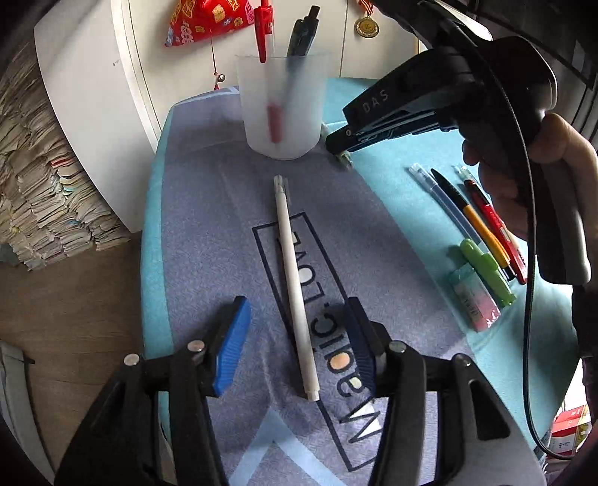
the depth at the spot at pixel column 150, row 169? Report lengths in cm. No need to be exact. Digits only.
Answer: 51
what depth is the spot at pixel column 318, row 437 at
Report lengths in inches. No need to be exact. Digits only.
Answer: 3
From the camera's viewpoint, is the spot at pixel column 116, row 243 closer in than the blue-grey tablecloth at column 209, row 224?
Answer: no
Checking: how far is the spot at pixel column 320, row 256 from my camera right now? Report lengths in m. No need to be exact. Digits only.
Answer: 0.14
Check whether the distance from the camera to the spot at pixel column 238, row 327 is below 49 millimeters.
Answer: no
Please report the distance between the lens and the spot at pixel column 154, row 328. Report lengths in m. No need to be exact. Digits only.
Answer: 0.11
